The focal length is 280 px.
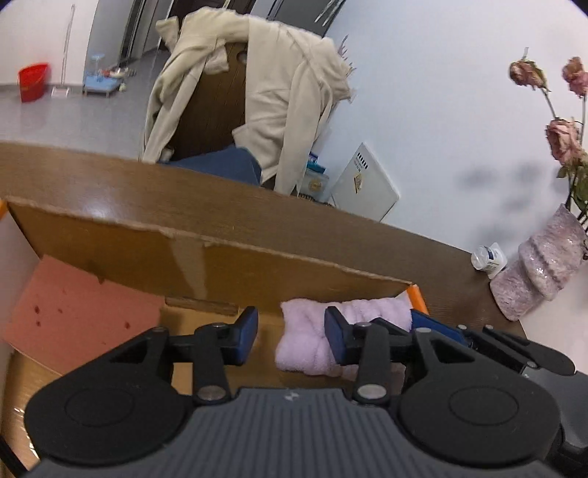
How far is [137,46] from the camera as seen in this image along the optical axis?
237.0 cm

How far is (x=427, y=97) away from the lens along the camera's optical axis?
843 mm

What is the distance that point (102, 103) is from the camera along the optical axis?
1.605 m

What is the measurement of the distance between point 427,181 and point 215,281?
84.2 cm

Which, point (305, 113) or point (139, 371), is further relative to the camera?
point (305, 113)

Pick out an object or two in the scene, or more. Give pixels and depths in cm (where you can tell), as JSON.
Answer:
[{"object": "pink vase", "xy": [537, 272]}, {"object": "towel", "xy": [305, 331], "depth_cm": 18.9}, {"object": "pink sheet", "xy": [74, 305], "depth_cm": 12.5}, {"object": "small bottle", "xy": [489, 257], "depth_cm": 45.4}]

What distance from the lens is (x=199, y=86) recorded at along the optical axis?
631 mm

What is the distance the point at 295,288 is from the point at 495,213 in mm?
647

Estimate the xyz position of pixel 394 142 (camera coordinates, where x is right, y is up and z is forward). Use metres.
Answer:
(0.410, 0.416, 1.002)

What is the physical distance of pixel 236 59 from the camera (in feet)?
2.033

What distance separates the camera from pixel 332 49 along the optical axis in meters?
0.627

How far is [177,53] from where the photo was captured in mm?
556

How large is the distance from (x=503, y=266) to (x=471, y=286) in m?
0.126

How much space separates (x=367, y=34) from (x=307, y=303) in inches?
72.09

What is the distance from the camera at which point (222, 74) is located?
0.634m

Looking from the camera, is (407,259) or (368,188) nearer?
(407,259)

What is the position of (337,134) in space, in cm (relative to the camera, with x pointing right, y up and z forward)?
(25.5, 63.6, 147.6)

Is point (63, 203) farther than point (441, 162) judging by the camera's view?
No
